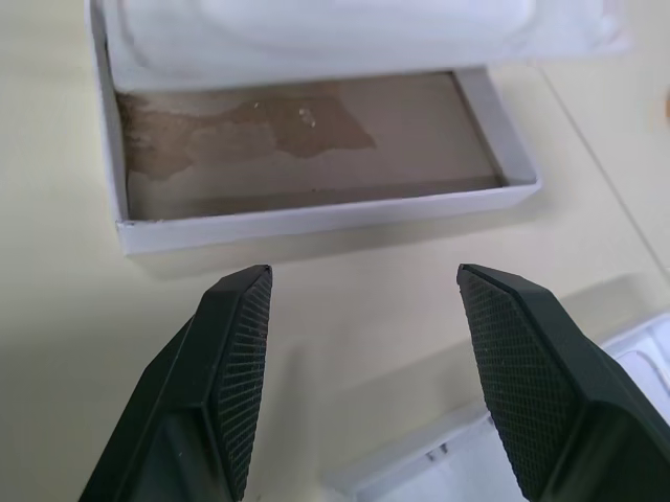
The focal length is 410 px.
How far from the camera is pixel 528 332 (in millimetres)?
69

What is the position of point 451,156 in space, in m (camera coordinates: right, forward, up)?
(0.062, 0.208, 0.048)

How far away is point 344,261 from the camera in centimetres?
16.0

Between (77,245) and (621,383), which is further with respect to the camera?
(77,245)

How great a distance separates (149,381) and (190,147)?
4.57 inches

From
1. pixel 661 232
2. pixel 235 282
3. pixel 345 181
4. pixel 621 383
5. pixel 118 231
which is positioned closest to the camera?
pixel 621 383

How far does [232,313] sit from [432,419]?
0.341 ft

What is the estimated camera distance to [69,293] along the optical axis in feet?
0.404

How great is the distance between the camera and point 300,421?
5.19 inches

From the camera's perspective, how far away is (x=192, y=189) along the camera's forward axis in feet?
0.496

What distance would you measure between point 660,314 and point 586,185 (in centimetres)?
7.9

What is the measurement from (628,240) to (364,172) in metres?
0.166

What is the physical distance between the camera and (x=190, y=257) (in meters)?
0.140

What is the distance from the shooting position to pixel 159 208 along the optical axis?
0.470ft

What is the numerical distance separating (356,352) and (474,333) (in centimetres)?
6.2

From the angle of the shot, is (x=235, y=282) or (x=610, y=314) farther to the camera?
(x=610, y=314)

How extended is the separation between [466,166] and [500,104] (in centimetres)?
5.9

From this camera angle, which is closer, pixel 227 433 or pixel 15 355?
pixel 227 433

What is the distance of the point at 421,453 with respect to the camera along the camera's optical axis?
5.44 inches

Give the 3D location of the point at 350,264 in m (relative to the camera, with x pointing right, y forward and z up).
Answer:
(0.008, 0.160, -0.005)

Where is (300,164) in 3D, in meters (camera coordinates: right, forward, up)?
(-0.012, 0.173, 0.036)

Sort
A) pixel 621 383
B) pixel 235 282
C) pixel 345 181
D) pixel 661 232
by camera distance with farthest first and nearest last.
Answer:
1. pixel 661 232
2. pixel 345 181
3. pixel 235 282
4. pixel 621 383

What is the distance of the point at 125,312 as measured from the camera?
12.6 centimetres
